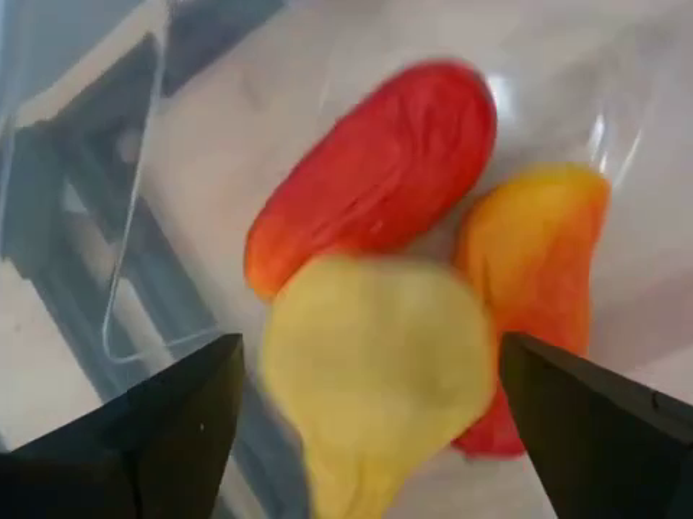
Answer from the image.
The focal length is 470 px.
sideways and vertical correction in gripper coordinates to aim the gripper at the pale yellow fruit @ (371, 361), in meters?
0.001 meters right, 0.031 meters down

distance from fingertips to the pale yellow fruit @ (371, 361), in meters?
approx. 0.053 meters

